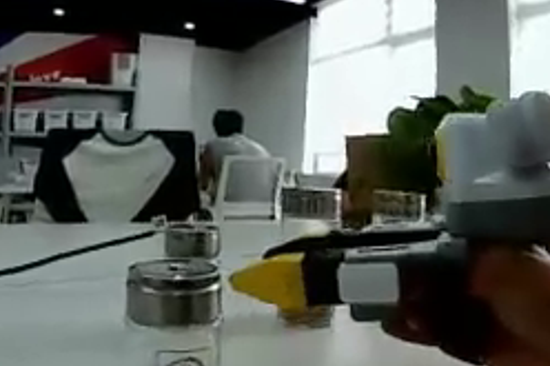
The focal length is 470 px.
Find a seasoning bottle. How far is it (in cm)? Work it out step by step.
Location: (174, 293)
Endpoints: (131, 358), (218, 358)
Size in the image = 218 - 131 = 87 px
Physical size ≈ 3.9 cm
Depth = focal length * physical size / size in the image = 470 * 3.9 / 87 = 21.1 cm
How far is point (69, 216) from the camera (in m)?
1.17
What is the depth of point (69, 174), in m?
1.20
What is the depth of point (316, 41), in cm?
438.7
